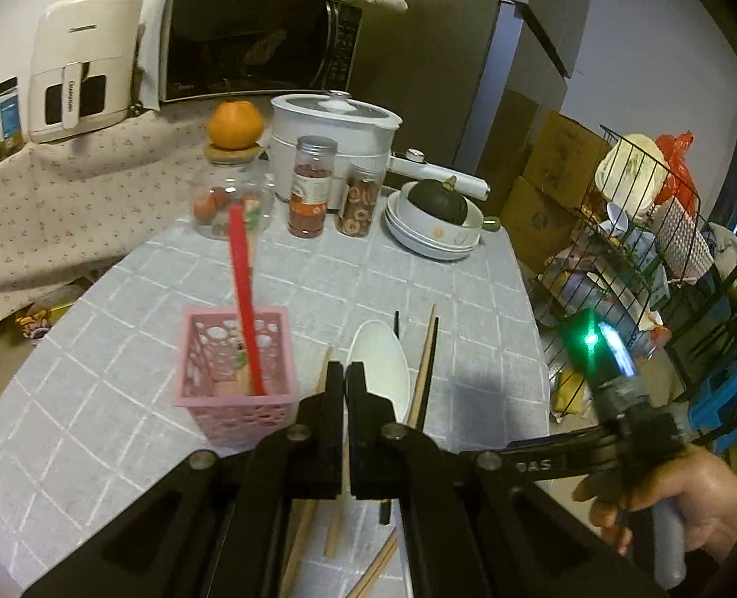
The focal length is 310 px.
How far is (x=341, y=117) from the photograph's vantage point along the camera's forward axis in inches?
15.37

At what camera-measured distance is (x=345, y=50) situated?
0.539 metres

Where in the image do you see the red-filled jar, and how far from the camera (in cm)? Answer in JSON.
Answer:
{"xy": [309, 195], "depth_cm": 40.4}

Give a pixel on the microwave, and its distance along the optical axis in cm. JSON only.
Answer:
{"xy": [259, 40], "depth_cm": 39.8}

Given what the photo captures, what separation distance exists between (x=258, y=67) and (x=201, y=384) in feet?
1.904

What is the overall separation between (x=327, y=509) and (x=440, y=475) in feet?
0.642

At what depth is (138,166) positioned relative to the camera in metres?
0.427

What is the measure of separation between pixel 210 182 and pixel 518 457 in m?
0.451

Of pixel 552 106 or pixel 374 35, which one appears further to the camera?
pixel 552 106

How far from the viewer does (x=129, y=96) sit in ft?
1.173

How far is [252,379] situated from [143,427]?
0.125 m

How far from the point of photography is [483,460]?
6.7cm

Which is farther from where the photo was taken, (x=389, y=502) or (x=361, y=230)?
(x=361, y=230)

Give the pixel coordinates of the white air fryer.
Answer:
(81, 65)

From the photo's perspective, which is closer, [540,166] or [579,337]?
[579,337]

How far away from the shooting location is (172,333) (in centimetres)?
27.7

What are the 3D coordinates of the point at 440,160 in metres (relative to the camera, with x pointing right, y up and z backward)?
(0.197, 0.368, -0.750)

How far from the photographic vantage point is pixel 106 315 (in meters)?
0.260

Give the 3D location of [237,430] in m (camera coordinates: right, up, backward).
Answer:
(-0.094, -0.097, -0.195)

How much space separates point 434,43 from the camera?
58.3 centimetres
